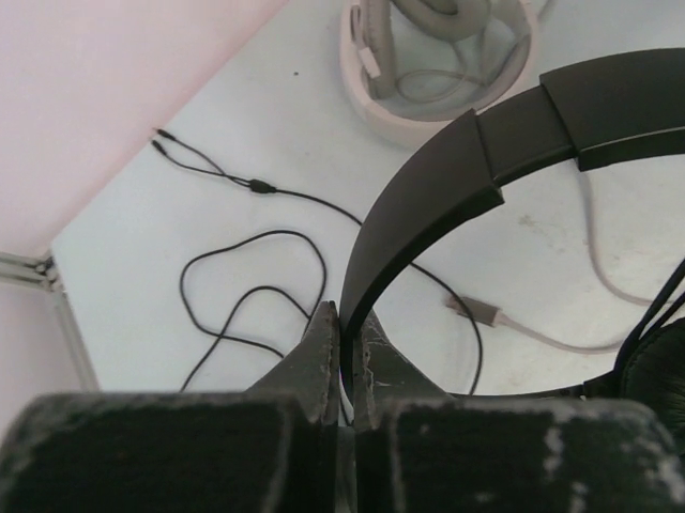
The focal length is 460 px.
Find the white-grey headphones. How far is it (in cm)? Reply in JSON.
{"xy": [436, 55], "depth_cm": 49.4}
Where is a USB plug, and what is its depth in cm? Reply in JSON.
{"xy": [483, 312], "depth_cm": 40.5}
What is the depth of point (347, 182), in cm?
49.7
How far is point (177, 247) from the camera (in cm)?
57.1
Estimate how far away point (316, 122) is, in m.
0.534
